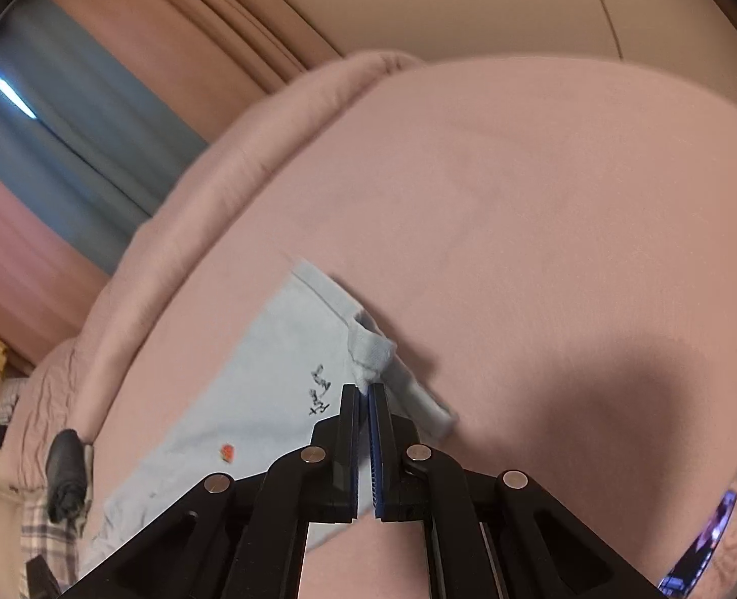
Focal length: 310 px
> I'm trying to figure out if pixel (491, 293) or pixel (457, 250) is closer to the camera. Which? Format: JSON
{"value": "pixel (491, 293)"}
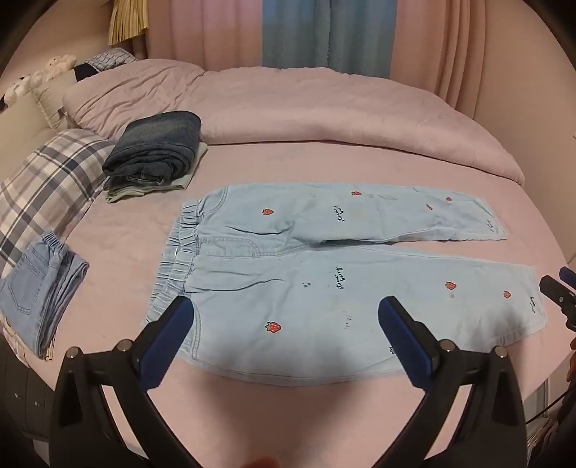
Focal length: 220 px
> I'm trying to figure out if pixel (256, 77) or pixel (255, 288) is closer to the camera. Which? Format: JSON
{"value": "pixel (255, 288)"}
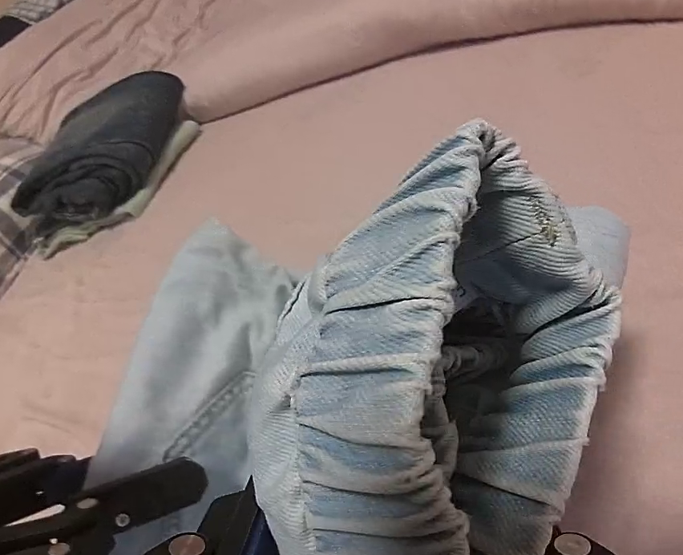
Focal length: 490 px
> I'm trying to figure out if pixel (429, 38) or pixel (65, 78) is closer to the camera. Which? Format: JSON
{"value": "pixel (429, 38)"}
